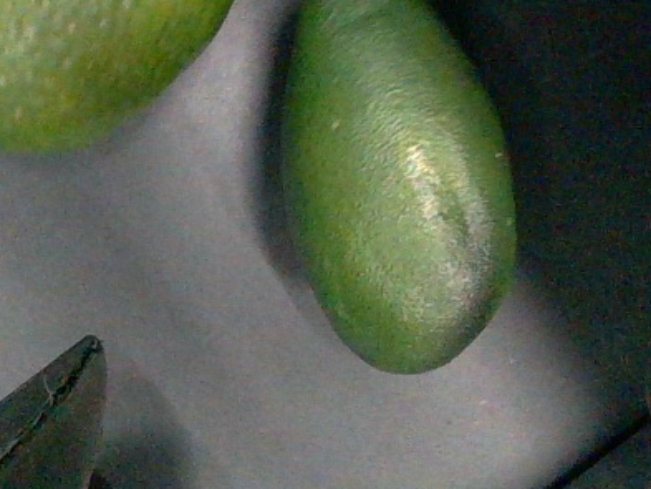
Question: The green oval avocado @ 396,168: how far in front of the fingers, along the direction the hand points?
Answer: roughly 48 mm

